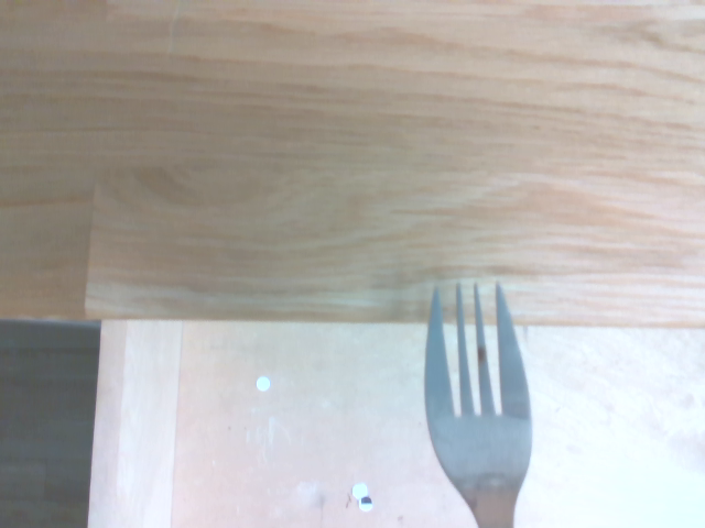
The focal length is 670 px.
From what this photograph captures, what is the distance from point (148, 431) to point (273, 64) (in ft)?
0.696

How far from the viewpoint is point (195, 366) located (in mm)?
399

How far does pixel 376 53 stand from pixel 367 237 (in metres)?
0.063

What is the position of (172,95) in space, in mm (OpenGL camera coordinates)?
(-59, 54, -221)

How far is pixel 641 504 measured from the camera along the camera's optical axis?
0.382m

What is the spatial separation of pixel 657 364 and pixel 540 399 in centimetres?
7.1

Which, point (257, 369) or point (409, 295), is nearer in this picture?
point (409, 295)

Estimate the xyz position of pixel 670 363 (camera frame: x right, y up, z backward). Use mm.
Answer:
(184, -61, -391)

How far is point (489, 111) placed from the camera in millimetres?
218

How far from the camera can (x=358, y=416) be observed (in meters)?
0.393

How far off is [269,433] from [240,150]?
225mm

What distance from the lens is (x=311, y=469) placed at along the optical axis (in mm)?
390

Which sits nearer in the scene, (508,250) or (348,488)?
(508,250)

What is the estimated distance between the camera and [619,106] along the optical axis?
218 millimetres

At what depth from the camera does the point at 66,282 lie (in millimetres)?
212

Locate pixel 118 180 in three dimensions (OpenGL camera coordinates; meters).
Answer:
(-0.075, 0.025, -0.216)

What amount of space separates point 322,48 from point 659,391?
290mm

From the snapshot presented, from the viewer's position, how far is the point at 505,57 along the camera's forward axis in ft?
0.729

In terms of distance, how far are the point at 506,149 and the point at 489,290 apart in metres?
0.047

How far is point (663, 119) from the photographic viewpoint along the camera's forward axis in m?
0.218

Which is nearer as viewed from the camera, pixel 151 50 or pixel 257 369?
pixel 151 50
